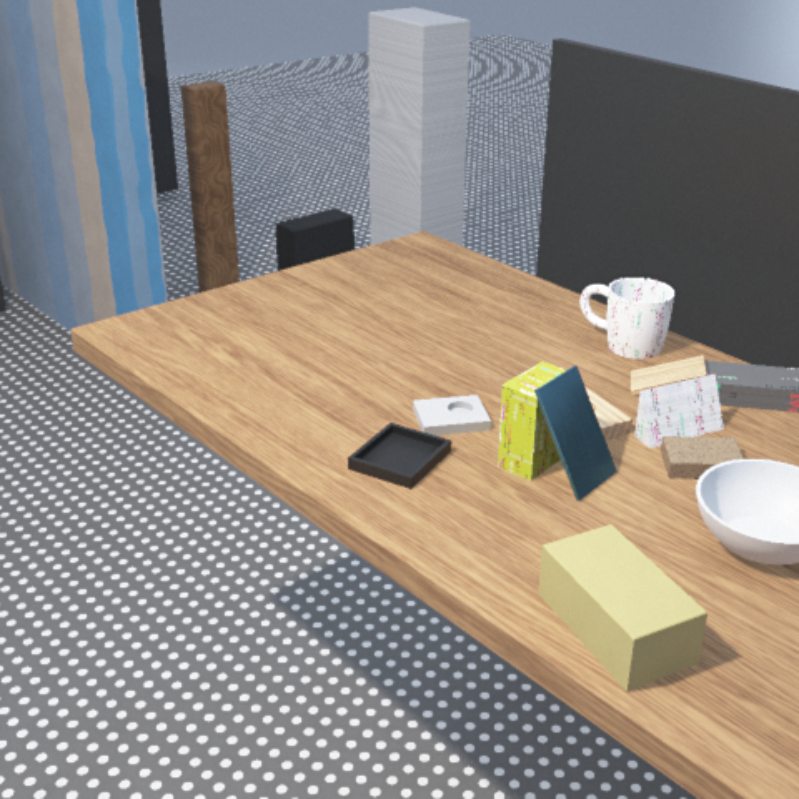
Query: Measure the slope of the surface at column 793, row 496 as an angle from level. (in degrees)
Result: 57
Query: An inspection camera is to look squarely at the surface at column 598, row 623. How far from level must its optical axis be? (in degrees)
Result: 0
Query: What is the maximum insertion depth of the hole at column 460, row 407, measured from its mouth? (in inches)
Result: 0.3
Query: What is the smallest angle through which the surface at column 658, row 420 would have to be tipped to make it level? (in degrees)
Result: 64
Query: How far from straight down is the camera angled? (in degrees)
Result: 61
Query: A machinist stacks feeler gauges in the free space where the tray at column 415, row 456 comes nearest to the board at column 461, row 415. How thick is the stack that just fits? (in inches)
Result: 0.4
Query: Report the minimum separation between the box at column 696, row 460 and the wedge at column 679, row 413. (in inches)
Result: 0.4
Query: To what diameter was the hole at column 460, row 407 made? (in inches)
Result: 1.0
